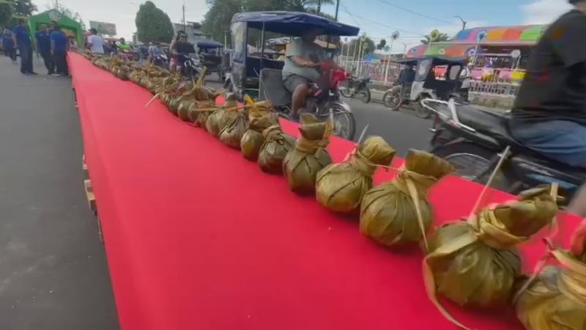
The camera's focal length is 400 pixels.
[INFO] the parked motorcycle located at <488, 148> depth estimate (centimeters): 288.5
